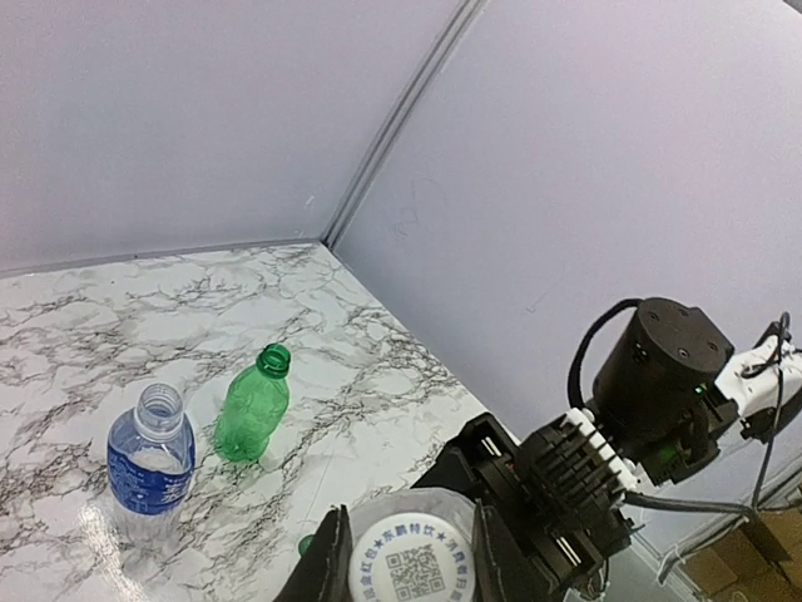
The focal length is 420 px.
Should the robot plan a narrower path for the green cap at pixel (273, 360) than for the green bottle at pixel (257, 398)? yes
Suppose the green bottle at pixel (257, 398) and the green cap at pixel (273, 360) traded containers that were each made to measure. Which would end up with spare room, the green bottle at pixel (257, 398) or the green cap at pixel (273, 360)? the green cap
